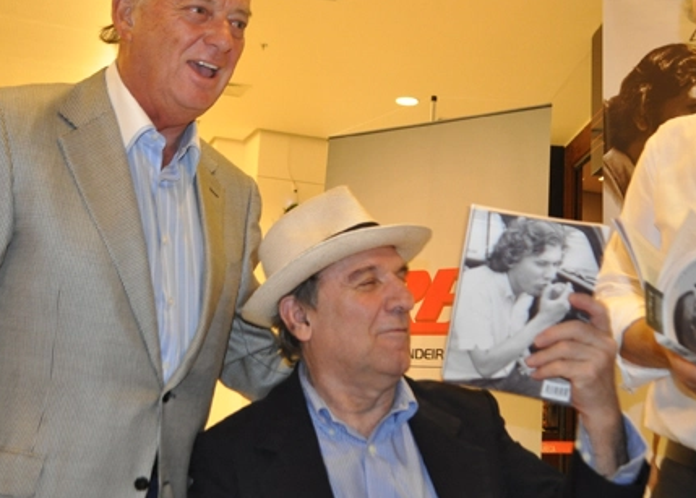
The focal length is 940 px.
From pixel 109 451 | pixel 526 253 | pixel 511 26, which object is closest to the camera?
pixel 526 253

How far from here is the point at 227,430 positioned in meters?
2.08

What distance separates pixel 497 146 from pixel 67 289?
3257 mm

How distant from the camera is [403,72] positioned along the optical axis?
8.13 metres

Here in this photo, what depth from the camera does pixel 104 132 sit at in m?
2.03

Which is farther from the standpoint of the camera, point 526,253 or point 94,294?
point 94,294

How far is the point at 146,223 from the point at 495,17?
5110 mm

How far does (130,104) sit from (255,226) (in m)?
0.48

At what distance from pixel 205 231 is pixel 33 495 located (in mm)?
685

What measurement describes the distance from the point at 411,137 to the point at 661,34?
7.17 feet

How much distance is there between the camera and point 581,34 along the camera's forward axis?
274 inches

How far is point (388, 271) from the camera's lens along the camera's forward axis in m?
2.21

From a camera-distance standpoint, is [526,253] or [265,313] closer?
[526,253]

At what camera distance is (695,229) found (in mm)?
1385

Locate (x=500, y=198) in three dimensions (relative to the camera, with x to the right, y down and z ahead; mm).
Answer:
(784, -258, 4769)

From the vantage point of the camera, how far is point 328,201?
7.60ft

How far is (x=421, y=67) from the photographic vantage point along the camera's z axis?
7.93 m

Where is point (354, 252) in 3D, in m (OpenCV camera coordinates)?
(0.02, 0.01, 2.20)

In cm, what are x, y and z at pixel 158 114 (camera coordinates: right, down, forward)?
(-44, -31, 219)

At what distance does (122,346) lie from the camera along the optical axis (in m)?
1.90

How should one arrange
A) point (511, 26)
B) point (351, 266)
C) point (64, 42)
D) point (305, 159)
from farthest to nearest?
point (305, 159) → point (64, 42) → point (511, 26) → point (351, 266)

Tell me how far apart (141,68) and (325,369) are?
81cm

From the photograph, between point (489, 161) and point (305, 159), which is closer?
point (489, 161)
